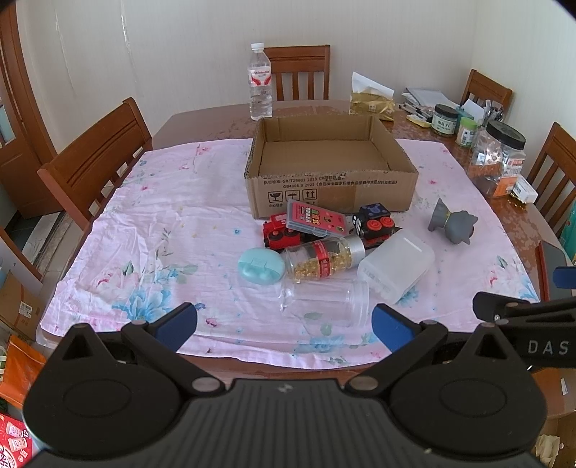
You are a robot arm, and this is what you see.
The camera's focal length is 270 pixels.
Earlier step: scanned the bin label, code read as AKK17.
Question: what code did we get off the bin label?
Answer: AKK17

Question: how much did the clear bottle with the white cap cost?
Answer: Can't tell the bottle's price from a photo.

Question: Which is closer to where the photo was taken from, the point at <314, 82> or the point seen at <317, 218>?
Answer: the point seen at <317, 218>

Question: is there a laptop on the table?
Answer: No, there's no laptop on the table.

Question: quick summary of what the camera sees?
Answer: A black gripper is over a table with a floral cloth, an open cardboard box and a cluster of small items, with wooden chairs around it.

Question: From this vantage point, how far off is the point seen at <261, 268> in cm? No need to be exact. Spell it out.
Answer: thirty-two centimetres

